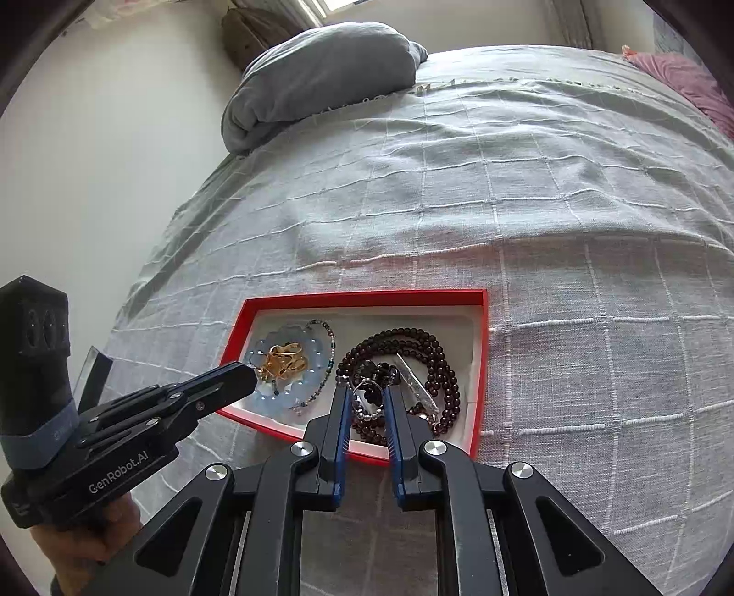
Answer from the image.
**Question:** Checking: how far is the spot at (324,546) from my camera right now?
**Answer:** 14.8 cm.

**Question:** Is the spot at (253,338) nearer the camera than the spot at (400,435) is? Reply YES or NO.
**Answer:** NO.

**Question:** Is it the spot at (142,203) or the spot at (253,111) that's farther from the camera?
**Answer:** The spot at (142,203).

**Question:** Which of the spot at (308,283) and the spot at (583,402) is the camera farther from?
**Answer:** The spot at (308,283).

